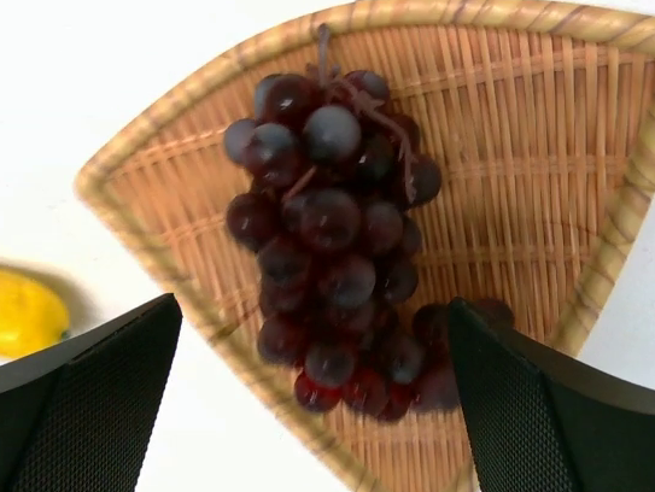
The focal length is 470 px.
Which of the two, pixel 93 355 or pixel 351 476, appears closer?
pixel 93 355

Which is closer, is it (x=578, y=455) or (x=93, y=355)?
(x=578, y=455)

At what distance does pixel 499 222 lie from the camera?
0.642ft

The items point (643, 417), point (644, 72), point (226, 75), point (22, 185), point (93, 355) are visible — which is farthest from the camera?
point (22, 185)

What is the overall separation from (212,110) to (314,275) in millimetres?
84

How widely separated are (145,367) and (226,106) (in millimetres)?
112

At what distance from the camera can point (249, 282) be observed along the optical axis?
0.750ft

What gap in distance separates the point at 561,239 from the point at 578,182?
23mm

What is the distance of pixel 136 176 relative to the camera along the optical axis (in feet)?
0.665

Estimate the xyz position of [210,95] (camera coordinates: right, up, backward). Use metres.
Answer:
(-0.047, 0.060, -0.189)

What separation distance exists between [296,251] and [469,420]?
0.073 metres

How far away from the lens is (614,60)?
149 mm

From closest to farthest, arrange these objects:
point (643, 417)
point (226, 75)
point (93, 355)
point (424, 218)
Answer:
point (643, 417)
point (93, 355)
point (226, 75)
point (424, 218)

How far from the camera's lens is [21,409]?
76mm

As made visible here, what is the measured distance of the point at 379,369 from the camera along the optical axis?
18.9 centimetres

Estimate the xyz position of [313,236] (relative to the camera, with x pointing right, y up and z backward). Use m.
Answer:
(-0.005, 0.003, -0.152)

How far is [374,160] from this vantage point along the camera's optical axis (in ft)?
0.538

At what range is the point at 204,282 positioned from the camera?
22.5 centimetres

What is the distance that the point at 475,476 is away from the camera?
0.203 metres

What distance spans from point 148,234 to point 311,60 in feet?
0.343

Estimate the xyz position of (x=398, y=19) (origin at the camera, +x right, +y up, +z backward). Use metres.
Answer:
(0.025, 0.079, -0.165)

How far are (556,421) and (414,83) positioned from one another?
0.455 feet
